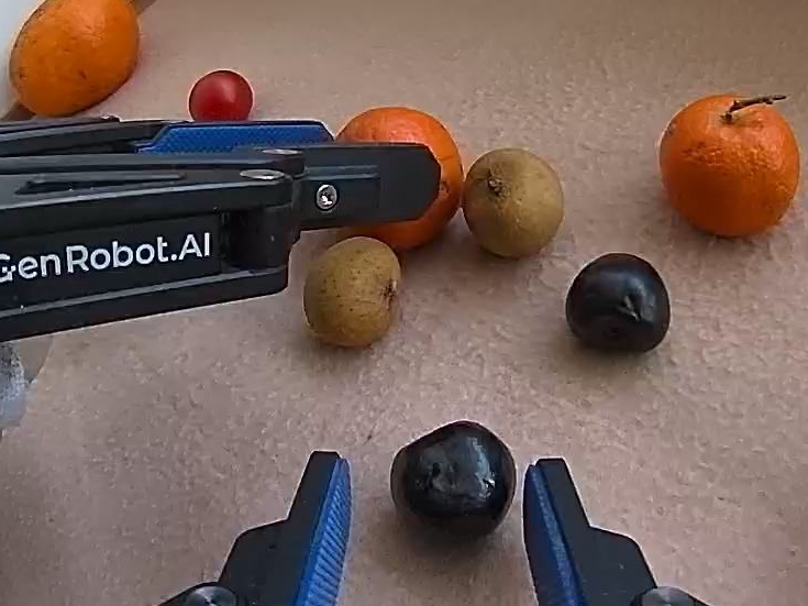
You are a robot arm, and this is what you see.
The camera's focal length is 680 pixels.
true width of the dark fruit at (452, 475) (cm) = 2.3
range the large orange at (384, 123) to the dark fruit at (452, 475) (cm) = 9.6
